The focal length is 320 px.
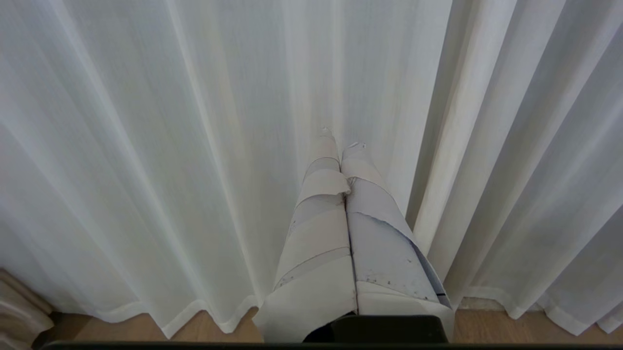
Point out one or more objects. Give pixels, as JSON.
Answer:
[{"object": "curtains", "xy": [145, 145]}, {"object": "curtain hems", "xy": [200, 303]}]

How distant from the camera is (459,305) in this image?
1026 mm

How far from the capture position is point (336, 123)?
596 mm

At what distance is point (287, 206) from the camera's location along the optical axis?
746 mm
